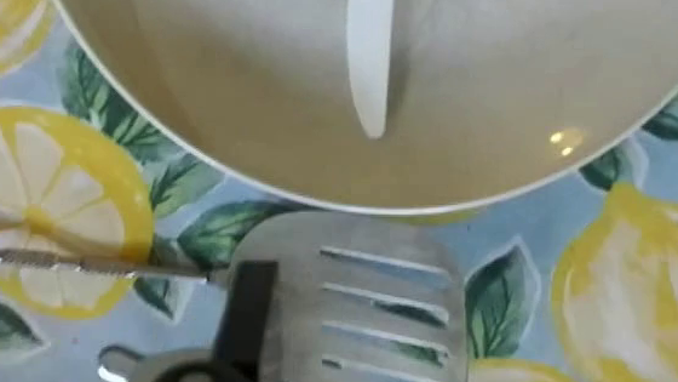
Prompt: between the round white plate seen at x=605, y=4 and the surface at x=503, y=336 which is further from camera
Response: the surface at x=503, y=336

Prompt: Depth of the slotted spatula seen at x=363, y=320 from the viewer, in inches?
Response: around 12.1 inches

Prompt: I'm checking: the surface at x=316, y=134 further than 30 inches from the camera?
Response: no

Prompt: How much distance separates the camera from the surface at x=82, y=221, in inches?
Response: around 12.7 inches

Prompt: How much distance separates the camera from the surface at x=227, y=28, in inches?
Response: around 11.2 inches

Prompt: How much distance separates the camera from the surface at x=329, y=110, in inches?
Response: around 11.4 inches

Prompt: From this vantage point, how far off is the surface at x=396, y=96, in inches?
Response: around 11.4 inches

Prompt: What's the camera depth reading for the surface at x=538, y=258, in inches?
Response: around 12.6 inches

